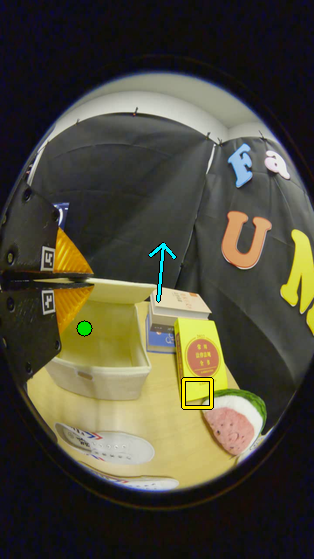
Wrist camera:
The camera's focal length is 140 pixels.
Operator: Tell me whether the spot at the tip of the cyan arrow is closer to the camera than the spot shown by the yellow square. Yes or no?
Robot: No.
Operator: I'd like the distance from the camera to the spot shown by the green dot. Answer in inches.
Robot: Roughly 13.7 in.
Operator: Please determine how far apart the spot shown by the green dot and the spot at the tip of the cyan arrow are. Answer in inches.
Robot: Roughly 29.0 in.
